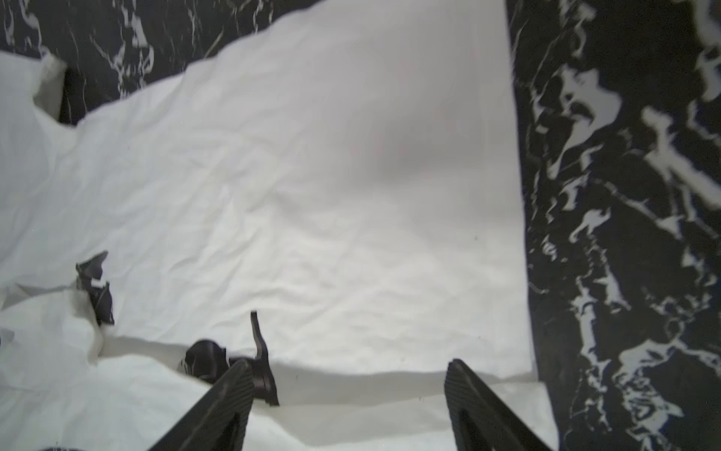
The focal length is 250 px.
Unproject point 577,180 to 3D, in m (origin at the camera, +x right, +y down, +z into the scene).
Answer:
(0.133, -0.026, 0.147)

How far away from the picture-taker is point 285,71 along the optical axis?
193 mm

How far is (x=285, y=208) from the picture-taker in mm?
202

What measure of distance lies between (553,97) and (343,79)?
0.131m

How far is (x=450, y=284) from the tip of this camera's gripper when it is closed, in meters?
0.103

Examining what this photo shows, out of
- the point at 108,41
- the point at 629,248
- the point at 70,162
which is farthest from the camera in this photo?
the point at 70,162

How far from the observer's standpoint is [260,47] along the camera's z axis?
197 mm

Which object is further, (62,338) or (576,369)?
(62,338)

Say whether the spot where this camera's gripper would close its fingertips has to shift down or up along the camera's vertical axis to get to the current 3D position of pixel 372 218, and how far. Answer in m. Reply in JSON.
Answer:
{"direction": "up", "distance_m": 0.058}

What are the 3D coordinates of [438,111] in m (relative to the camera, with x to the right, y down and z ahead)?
(0.058, -0.071, 0.164)

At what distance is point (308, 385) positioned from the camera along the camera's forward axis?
0.690 ft

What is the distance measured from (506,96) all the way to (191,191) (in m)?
0.254

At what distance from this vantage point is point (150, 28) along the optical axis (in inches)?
8.98

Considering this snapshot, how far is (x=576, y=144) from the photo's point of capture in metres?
0.145

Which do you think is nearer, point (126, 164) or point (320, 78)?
point (320, 78)

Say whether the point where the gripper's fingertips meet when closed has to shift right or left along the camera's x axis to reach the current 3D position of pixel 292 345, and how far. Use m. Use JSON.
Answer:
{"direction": "left", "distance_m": 0.049}

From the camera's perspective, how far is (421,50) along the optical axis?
0.164m

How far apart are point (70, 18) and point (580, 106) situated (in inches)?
17.81

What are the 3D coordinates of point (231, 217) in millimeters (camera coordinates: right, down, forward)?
(-102, -9, 217)

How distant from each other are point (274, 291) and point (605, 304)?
22.3 centimetres

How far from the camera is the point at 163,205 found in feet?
0.786

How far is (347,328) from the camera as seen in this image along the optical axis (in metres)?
0.196

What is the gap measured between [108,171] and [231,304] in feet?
0.614

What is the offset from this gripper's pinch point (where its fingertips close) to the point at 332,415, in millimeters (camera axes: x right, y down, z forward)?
(-15, 92, 111)

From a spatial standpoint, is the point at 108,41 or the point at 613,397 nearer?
the point at 613,397

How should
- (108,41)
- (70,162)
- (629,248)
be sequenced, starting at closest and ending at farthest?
(629,248) < (108,41) < (70,162)

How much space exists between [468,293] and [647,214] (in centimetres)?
10.2
